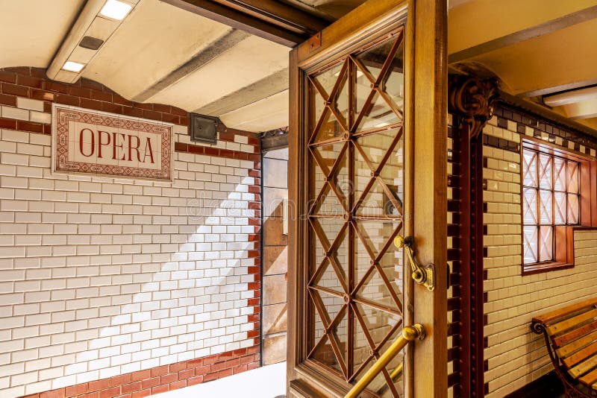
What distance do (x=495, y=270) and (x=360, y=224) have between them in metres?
1.79

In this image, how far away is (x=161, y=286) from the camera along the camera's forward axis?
10.9ft

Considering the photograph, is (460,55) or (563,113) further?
(563,113)

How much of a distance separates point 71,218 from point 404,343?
272cm

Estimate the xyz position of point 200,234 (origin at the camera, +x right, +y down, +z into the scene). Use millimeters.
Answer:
(-965, 348, 3562)

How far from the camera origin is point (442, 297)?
44.8 inches

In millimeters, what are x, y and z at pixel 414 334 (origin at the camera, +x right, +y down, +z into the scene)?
(366, 427, 1144)

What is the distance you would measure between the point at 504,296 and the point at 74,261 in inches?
133

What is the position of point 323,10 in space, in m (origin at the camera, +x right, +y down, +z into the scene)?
(0.12, -0.93, 1.80)

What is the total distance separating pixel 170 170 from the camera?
3.36 m

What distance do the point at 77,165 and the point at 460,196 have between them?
2.92 meters

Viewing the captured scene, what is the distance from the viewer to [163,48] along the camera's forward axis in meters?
2.25

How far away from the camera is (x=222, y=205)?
12.3ft

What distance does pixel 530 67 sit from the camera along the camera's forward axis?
2.57 meters

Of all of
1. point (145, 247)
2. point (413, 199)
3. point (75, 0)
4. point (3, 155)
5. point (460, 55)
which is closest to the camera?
point (413, 199)

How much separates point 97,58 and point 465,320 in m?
3.12

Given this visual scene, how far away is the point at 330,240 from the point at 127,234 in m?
2.16

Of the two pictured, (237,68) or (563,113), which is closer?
(237,68)

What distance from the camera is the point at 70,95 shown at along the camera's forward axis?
2.87m

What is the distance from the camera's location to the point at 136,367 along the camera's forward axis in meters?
3.16

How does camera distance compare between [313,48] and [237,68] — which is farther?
[237,68]

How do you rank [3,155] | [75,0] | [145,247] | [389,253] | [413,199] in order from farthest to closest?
[145,247], [3,155], [75,0], [389,253], [413,199]

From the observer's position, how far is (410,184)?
122 centimetres
